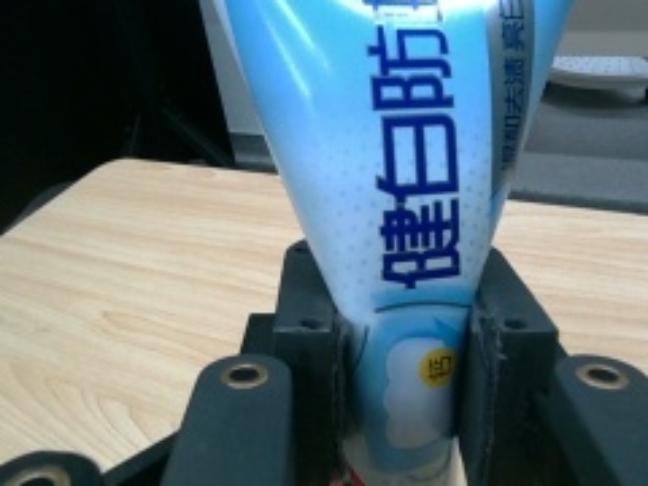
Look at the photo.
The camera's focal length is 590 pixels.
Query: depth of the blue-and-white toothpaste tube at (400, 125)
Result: 7.3 centimeters.
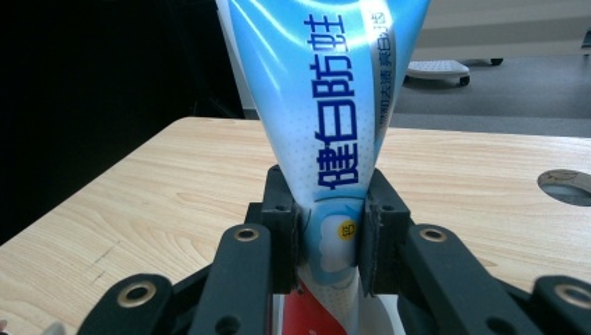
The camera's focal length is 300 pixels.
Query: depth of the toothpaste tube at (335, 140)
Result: 7.5 centimeters.
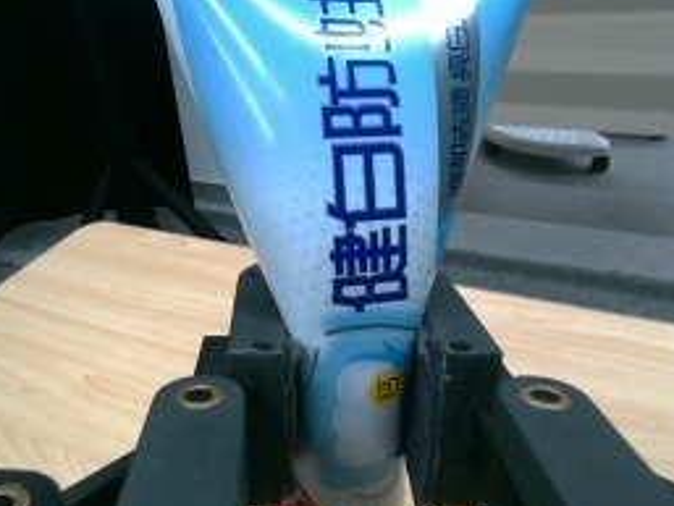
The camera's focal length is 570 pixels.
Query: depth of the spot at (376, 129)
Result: 7.4 centimeters.
